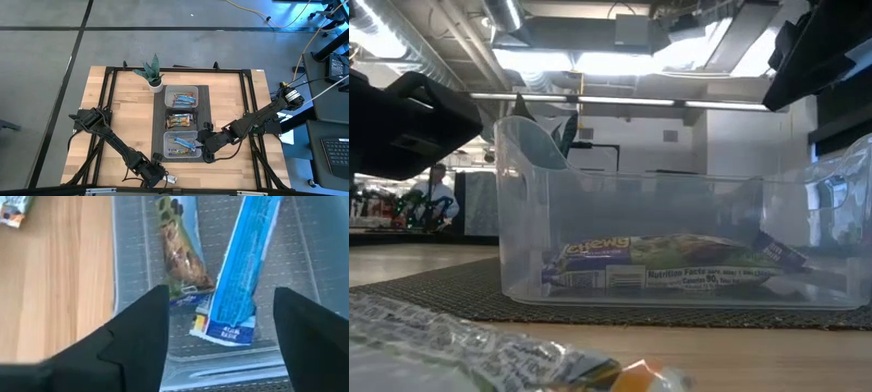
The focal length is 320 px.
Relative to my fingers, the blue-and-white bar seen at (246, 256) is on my right.
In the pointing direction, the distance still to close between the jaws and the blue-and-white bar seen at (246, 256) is 0.095 m.
